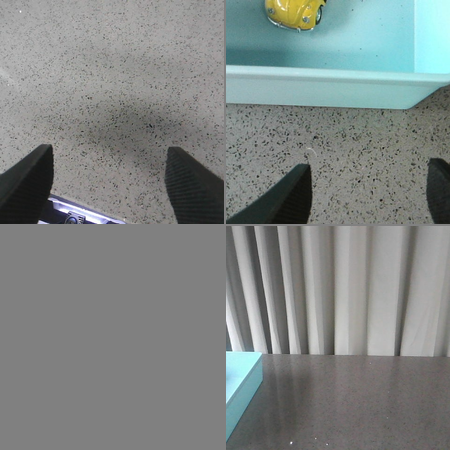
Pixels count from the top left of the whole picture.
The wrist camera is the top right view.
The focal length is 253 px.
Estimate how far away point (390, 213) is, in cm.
20.3
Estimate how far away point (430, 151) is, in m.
0.214
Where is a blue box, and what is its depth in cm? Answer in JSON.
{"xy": [438, 57], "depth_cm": 16.7}
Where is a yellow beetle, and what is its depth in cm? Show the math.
Pixel: (294, 13)
Endpoints: (267, 16), (320, 16)
Span in pixels = 320 − 267 = 53 px
Real span ≈ 4.6 cm
Depth = focal length × real span / span in pixels = 253 × 4.6 / 53 = 22.0 cm
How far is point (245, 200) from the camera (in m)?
0.205
